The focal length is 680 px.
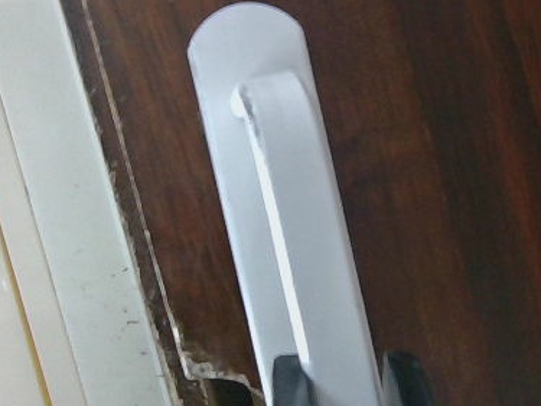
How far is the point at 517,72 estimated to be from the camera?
24.8 centimetres

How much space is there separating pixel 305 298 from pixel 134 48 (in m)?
0.08

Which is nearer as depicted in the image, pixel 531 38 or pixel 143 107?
pixel 143 107

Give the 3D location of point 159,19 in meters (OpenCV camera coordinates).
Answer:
(-0.028, -0.046, 0.173)

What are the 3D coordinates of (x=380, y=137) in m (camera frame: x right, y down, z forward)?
(0.029, -0.017, 0.177)

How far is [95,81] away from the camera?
23.3 cm

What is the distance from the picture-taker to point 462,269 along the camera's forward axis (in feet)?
0.60

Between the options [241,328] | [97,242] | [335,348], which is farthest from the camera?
[97,242]

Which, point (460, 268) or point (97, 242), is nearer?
point (460, 268)

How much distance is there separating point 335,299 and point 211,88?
6.0cm

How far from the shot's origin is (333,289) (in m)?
0.14

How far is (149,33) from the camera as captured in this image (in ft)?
0.56

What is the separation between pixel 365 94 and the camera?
6.97 inches

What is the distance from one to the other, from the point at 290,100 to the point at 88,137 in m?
0.12

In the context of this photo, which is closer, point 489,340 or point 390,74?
point 390,74

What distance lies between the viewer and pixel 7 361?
23.0 cm

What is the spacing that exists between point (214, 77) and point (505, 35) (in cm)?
13.6

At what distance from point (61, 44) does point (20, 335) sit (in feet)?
0.33

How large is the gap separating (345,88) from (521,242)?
110 millimetres

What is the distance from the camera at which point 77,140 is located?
23.5cm

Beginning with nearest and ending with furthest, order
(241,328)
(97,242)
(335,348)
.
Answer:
1. (335,348)
2. (241,328)
3. (97,242)

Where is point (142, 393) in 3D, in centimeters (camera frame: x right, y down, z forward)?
(-4.4, 6.6, 23.3)

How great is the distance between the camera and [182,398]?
0.746 ft
